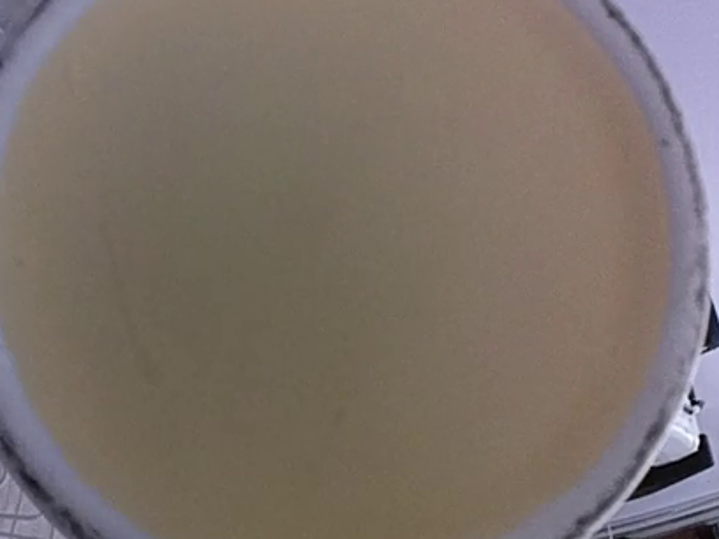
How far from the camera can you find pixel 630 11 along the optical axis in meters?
0.69

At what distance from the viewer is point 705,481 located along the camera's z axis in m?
0.79

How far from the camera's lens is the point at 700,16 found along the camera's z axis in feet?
2.19

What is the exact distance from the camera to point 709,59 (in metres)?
0.68

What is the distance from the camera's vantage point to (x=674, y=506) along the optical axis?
2.651 feet

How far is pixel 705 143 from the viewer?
0.70 metres

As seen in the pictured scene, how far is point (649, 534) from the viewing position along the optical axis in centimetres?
80.2
